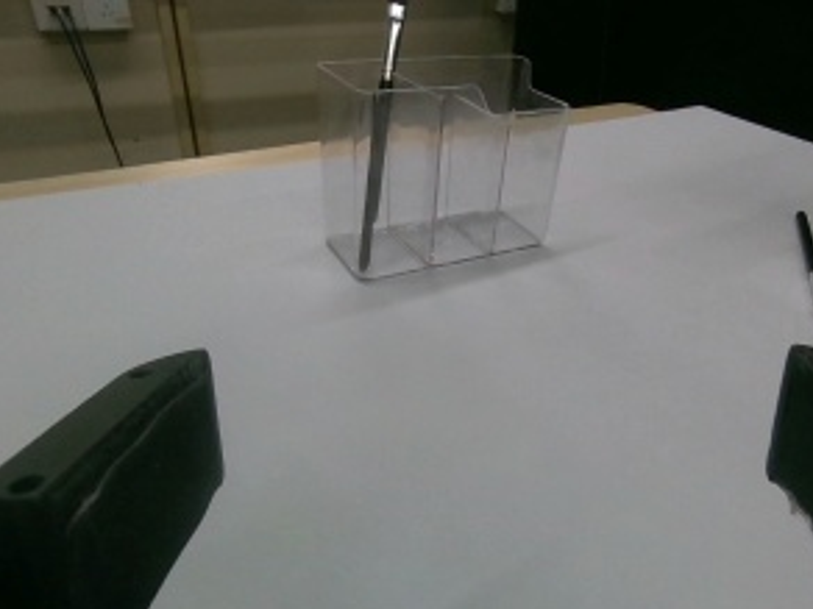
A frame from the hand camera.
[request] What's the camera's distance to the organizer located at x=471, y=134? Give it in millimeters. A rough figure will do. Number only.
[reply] 306
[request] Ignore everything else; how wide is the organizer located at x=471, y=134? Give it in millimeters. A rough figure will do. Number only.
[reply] 131
